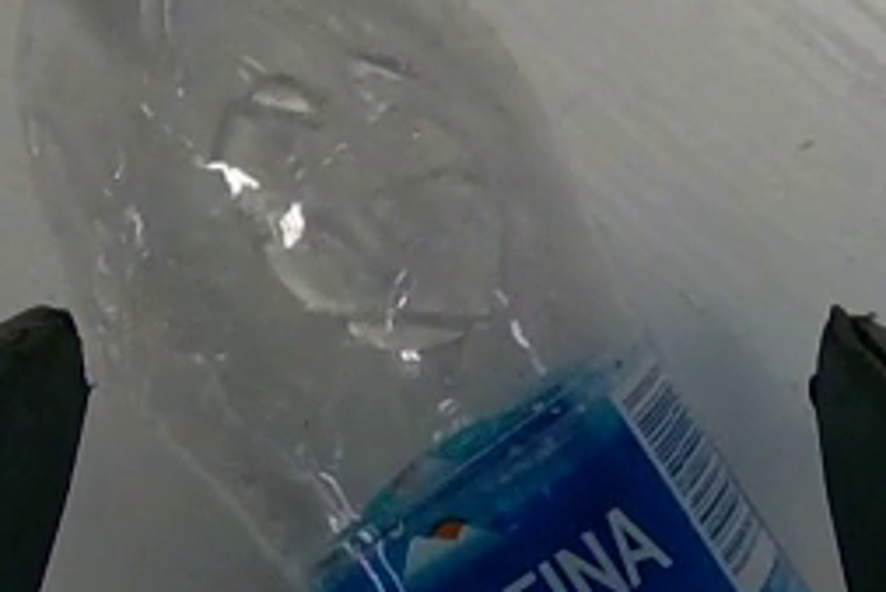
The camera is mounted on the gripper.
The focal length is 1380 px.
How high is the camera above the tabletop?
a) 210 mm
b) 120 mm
a
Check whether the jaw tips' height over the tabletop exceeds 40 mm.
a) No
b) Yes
b
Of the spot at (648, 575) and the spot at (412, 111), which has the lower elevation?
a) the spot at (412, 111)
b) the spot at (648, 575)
a
